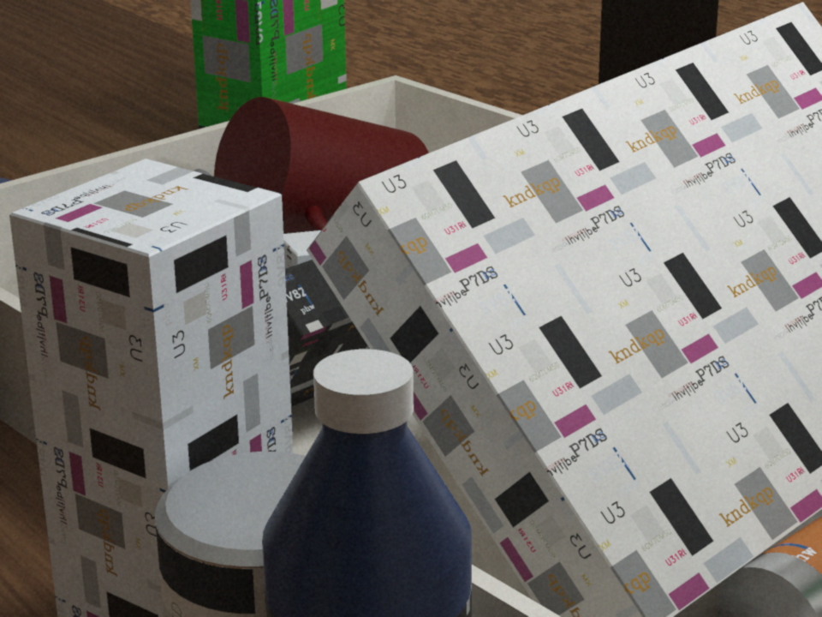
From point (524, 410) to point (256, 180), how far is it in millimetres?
380

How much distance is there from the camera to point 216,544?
1.809 feet

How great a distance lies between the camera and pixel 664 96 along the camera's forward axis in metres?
0.751

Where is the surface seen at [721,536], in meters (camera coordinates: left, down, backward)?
(-0.123, 0.090, -0.647)

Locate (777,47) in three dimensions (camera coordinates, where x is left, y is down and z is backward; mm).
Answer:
(-180, -128, -803)

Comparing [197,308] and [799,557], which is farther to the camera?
[799,557]

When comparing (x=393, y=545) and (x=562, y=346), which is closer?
(x=393, y=545)

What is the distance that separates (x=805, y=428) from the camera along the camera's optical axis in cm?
69.3

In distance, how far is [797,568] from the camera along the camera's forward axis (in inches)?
24.90

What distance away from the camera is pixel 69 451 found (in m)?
0.622

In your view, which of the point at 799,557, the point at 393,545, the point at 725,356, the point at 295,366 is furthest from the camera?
the point at 295,366

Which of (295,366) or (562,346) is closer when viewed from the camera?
(562,346)

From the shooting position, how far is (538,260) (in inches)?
26.47

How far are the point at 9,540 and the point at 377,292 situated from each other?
224 millimetres

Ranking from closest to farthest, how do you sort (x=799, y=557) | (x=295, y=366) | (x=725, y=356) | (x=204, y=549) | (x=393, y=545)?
(x=393, y=545) < (x=204, y=549) < (x=799, y=557) < (x=725, y=356) < (x=295, y=366)

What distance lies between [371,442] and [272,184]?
0.487m

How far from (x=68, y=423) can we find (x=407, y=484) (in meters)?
0.179

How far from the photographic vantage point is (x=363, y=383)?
1.588 ft

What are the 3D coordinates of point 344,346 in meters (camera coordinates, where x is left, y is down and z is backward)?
(0.034, 0.019, -0.831)

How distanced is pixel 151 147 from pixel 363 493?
58.0 centimetres

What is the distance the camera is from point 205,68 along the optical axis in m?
1.175

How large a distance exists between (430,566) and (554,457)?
0.484 ft

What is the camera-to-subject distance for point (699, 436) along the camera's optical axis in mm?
666
